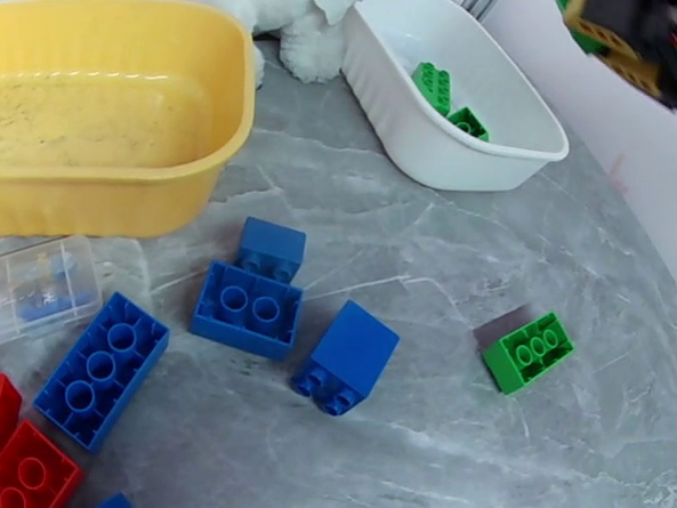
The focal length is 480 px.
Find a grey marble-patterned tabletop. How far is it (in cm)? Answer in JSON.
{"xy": [441, 482], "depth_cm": 24.6}
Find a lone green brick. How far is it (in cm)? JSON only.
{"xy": [528, 349], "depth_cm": 28.6}
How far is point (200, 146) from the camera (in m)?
0.265
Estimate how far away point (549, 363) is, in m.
0.297
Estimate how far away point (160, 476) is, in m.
0.188
